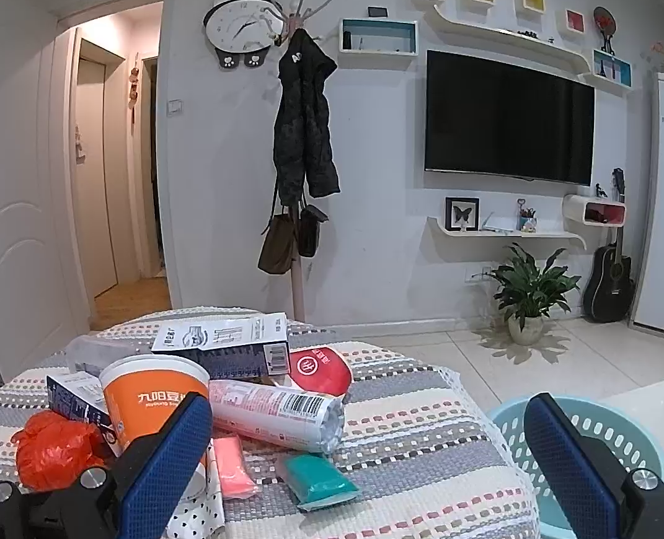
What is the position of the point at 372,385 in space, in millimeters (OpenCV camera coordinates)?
(44, 129, 410)

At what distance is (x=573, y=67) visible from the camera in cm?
174.8

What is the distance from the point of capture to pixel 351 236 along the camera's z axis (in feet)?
6.461

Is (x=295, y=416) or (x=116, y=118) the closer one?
(x=295, y=416)

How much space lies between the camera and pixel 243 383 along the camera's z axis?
0.332m

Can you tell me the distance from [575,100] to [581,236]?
86.8 cm

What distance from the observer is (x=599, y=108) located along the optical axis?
1.836m

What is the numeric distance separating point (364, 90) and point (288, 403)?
179.4 cm

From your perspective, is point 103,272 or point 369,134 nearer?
point 369,134

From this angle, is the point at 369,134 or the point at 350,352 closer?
the point at 350,352

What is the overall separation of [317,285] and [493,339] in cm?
103.4

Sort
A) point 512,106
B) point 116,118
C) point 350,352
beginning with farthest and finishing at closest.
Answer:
point 116,118 → point 512,106 → point 350,352

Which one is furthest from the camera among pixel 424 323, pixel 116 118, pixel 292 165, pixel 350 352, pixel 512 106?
pixel 116 118

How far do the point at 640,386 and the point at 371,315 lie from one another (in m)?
1.534

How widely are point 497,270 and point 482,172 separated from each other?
0.559 meters

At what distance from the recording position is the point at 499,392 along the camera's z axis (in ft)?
5.026

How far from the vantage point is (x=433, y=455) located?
0.305 m

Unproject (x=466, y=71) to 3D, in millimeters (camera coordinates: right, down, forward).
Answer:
(663, -1039, 1702)

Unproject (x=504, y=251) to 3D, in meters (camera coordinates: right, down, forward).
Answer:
(0.985, -0.116, 2.046)

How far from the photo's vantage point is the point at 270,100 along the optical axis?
5.745ft

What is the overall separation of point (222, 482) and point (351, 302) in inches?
71.84

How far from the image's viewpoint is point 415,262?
79.92 inches

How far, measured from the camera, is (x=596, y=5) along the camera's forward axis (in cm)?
160.7
